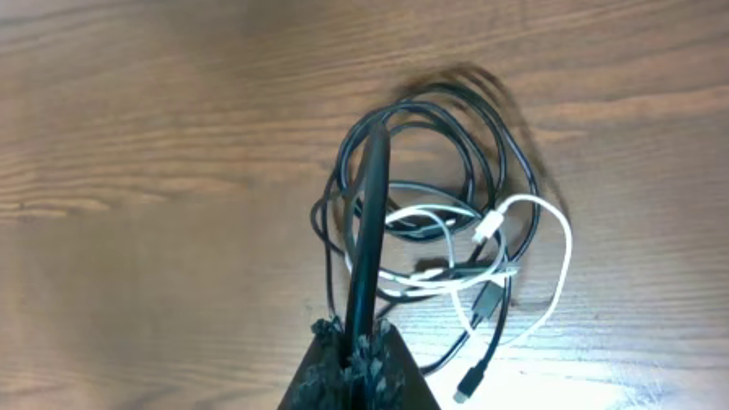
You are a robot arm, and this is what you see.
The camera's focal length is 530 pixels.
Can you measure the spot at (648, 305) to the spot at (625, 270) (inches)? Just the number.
1.0

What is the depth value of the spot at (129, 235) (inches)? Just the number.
20.7

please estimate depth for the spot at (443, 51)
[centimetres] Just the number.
41.1

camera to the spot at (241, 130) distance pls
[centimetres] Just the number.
47.6

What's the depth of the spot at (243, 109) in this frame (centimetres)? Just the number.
47.5

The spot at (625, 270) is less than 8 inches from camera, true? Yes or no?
No

